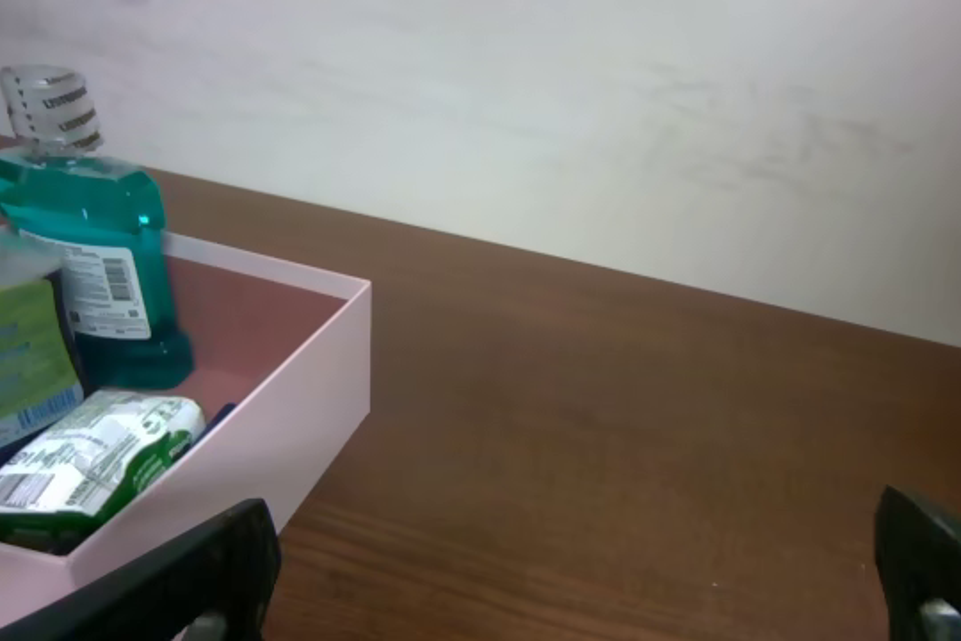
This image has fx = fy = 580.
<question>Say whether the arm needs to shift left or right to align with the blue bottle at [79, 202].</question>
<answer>left</answer>
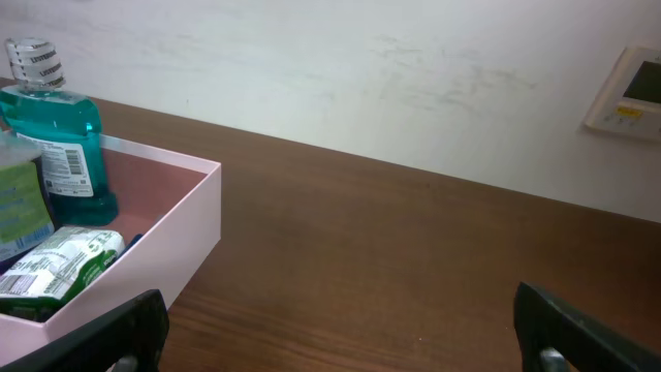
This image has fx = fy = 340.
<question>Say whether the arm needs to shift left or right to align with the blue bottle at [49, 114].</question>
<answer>left</answer>
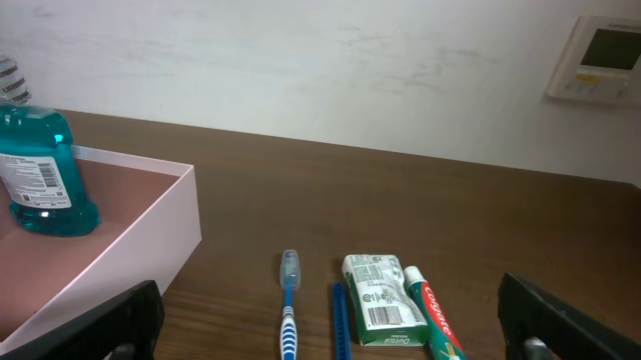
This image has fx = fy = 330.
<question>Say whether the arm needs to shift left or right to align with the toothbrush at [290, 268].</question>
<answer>left</answer>
